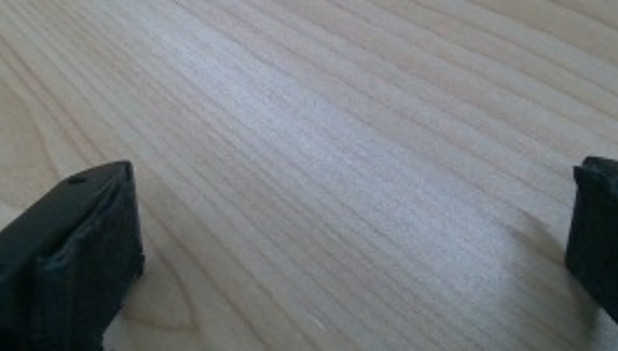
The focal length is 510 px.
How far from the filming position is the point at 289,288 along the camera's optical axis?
9.7 centimetres

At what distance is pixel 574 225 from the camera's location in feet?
0.284

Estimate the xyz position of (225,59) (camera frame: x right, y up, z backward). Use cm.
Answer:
(-2.0, 2.8, -12.0)

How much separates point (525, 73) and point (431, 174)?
37 millimetres

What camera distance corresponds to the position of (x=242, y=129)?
112mm

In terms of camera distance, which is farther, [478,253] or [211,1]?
[211,1]

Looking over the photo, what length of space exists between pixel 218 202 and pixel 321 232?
2.2 cm

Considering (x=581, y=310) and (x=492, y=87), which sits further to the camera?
(x=492, y=87)

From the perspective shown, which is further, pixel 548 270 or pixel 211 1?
pixel 211 1

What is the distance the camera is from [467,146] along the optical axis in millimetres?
111

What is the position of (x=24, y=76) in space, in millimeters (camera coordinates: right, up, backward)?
(-67, 24, -118)

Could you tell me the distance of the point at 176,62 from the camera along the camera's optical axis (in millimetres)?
120

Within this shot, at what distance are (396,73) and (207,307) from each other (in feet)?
0.221

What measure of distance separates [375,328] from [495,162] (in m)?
0.044

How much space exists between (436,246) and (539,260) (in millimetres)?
20

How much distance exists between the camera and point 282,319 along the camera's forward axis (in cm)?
9.5

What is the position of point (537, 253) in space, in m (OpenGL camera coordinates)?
(0.045, -0.015, -0.101)

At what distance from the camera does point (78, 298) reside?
0.063 m

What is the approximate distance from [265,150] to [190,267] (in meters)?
0.029

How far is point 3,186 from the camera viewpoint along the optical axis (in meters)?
0.106

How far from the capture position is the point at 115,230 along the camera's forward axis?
7.6 cm
